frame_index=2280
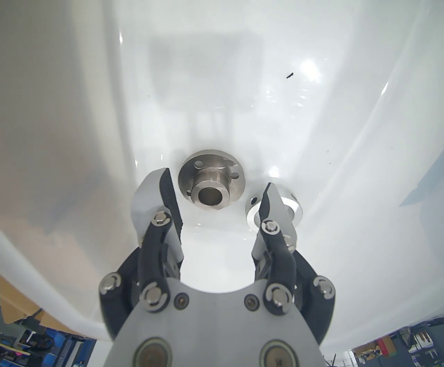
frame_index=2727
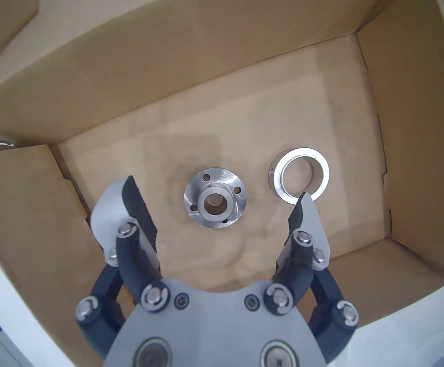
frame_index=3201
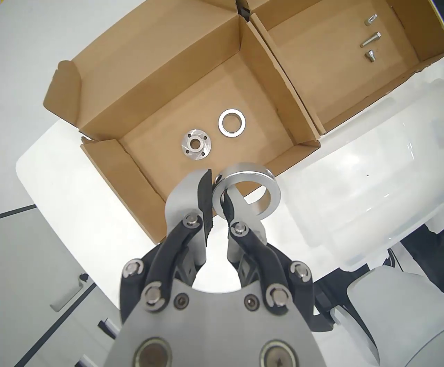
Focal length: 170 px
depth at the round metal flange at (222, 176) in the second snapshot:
14.5cm
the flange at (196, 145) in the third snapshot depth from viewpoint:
31.7cm
